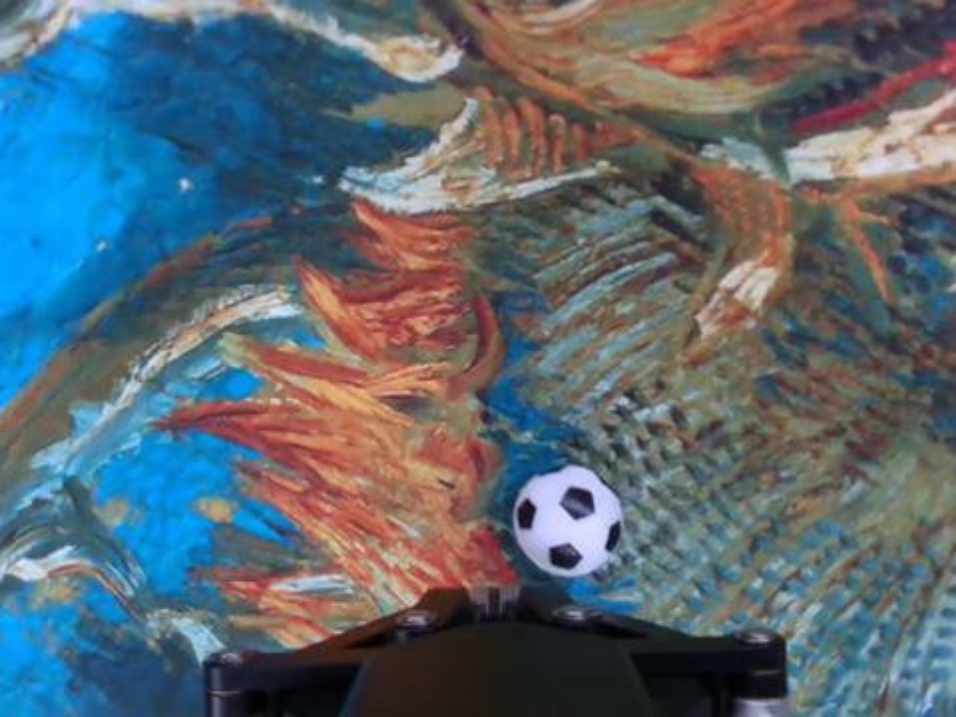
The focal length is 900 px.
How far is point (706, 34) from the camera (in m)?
0.296
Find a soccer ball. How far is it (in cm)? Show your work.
Position in the image: (568, 522)
Edges: (529, 483), (606, 560)
Apparent size = sqrt((606 - 529)^2 + (560 - 483)^2) = 109 px
Physical size: about 3.4 cm
Distance from the camera = focal length * physical size / apparent size = 900 * 3.4 / 109 = 28.1 cm
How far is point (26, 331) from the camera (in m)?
0.309
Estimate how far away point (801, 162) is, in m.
0.300
